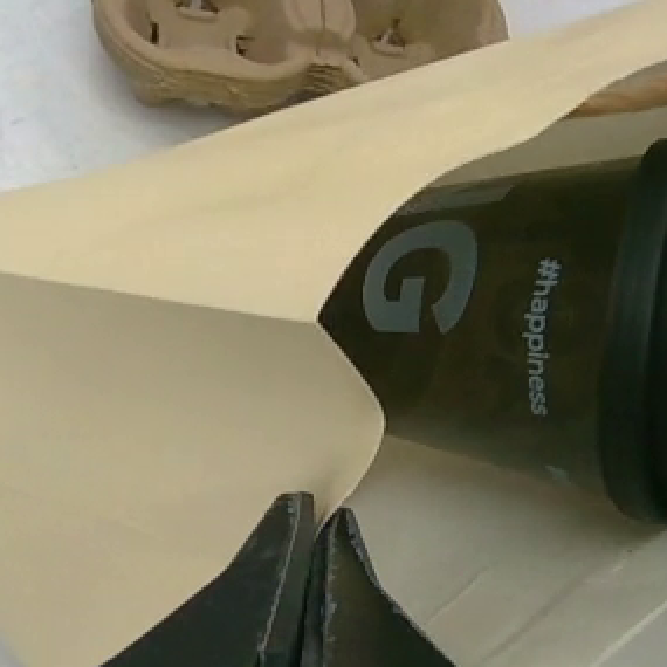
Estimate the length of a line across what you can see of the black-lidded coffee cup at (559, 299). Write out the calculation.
Physical span ≈ 7.0 cm
Edges: (533, 175), (600, 491)
Span in the image = √((600 − 533)² + (491 − 175)²) = 323 px
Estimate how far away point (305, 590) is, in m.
0.10
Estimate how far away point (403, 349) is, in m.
0.22
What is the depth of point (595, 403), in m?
0.18
